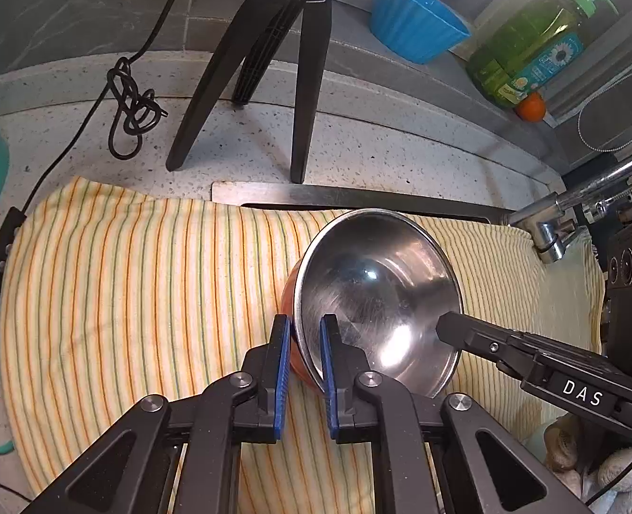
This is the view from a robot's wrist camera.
Query: Please report the distance between the lens and the spot at pixel (306, 405).
Result: That's 16.1cm.
Query: Compare the depth of the spot at pixel (358, 124) and the spot at pixel (315, 321). Which is farther?
Result: The spot at pixel (358, 124) is further away.
Query: Let me know how far beyond the spot at pixel (369, 393) the spot at pixel (271, 43) sits along the viewing direction.
Result: It's 8.0cm deeper.
Query: Can you estimate how far the spot at pixel (227, 458) is from the spot at pixel (315, 321)?
Result: I'd say 9.9cm.
Query: How far away from the viewer does the spot at pixel (227, 458) sit?
Result: Maybe 4.9cm.
Query: the depth at the spot at pixel (271, 417)?
Result: 6.6cm.
